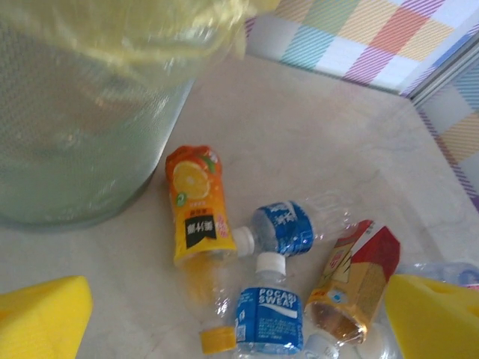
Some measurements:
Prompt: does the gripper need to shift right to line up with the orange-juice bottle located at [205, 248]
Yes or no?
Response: no

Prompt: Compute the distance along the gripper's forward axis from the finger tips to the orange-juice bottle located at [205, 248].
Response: Roughly 14.4 cm.

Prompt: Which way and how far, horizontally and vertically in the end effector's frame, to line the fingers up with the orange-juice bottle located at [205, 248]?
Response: 2.7 cm left, 9.9 cm down.

